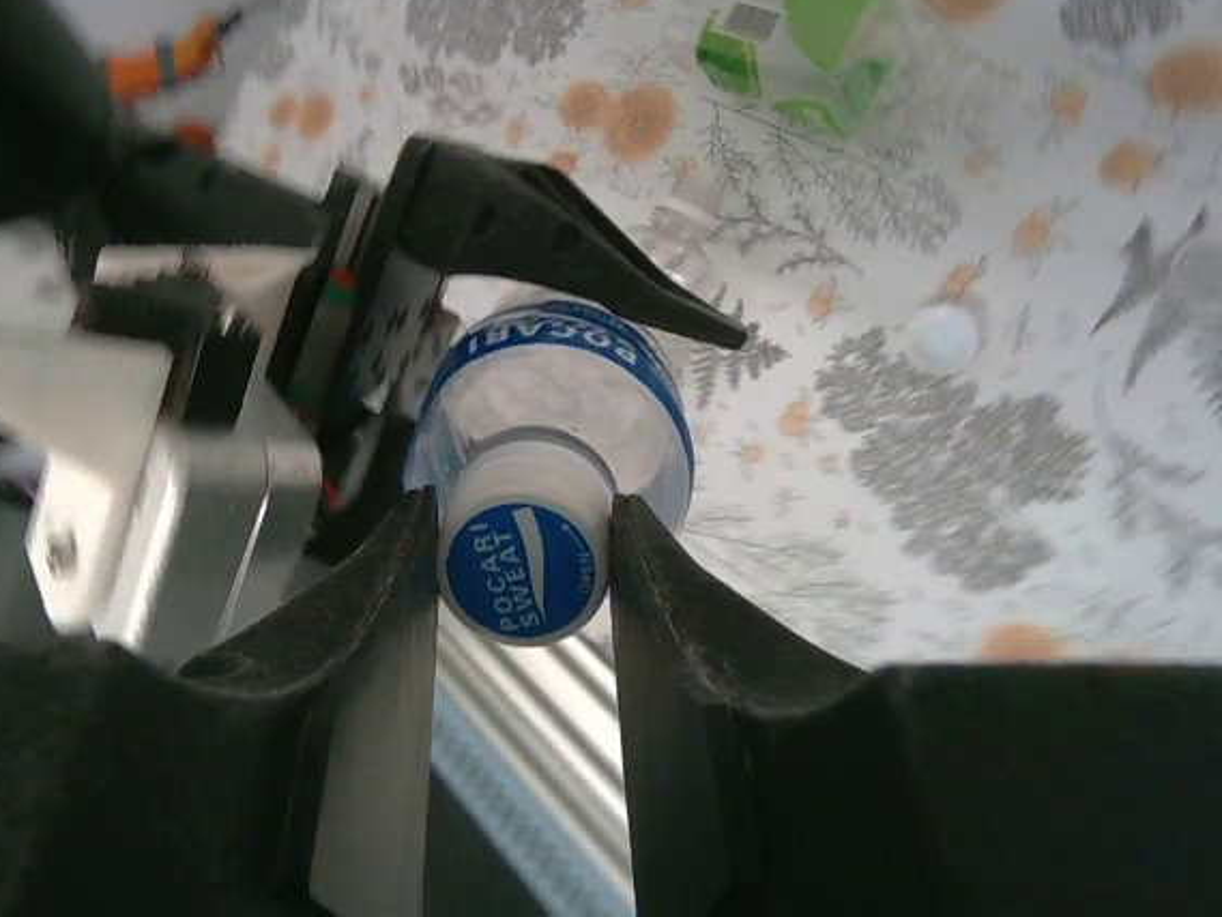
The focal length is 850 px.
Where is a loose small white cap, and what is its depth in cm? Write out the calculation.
Position in the image: (943, 333)
Opposite edges: (942, 306), (942, 372)
Span in pixels = 372 - 306 = 66 px
Actual span ~ 3.1 cm
Depth = focal length * actual span / span in pixels = 850 * 3.1 / 66 = 39.9 cm
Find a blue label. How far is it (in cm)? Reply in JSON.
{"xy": [565, 331], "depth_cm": 17.8}
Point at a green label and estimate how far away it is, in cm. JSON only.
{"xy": [793, 48], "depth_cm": 37.8}
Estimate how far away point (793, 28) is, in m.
0.378
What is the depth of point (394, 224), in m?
0.163
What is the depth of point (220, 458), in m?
0.120
